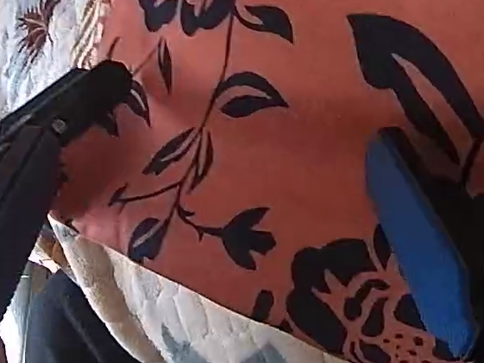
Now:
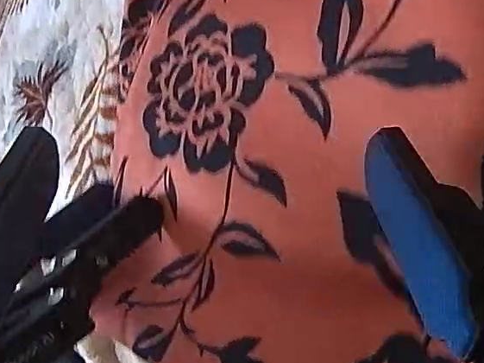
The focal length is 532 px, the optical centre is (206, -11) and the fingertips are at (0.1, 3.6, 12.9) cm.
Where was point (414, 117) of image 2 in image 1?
out of view
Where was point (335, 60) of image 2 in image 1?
out of view
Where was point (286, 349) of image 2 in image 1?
[298, 212]
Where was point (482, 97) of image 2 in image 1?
out of view
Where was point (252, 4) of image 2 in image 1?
out of view
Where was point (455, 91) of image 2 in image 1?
out of view
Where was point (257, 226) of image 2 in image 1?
[261, 72]
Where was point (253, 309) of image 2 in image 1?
[258, 171]
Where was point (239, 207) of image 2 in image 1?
[241, 57]
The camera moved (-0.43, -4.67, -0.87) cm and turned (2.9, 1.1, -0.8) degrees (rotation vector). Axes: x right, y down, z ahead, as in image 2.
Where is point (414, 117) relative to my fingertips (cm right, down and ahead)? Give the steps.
Same point in image 1: out of view, so can't triangulate
Depth by eye ≈ 13.2 cm
Right of the camera ≈ 5.6 cm
Down from the camera ≈ 3.4 cm
Offset = (right, down, depth) − fingertips = (5.6, 3.4, 13.2) − (0.1, 3.6, 12.9) = (5.5, -0.2, 0.3) cm
Between the fingers? no
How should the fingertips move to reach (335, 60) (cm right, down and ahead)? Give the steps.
Same point in image 1: out of view, so can't triangulate
Depth by eye ≈ 16.7 cm
Right of the camera = (x − centre x) × depth / focal length = (335 − 206) × 16.7 / 532 = 4.0 cm
Down from the camera = (y − centre y) × depth / focal length = (60 − (-11)) × 16.7 / 532 = 2.2 cm
Offset = (right, down, depth) − fingertips = (4.0, 2.2, 16.7) − (0.1, 3.6, 12.9) = (3.9, -1.4, 3.8) cm
Between the fingers? no
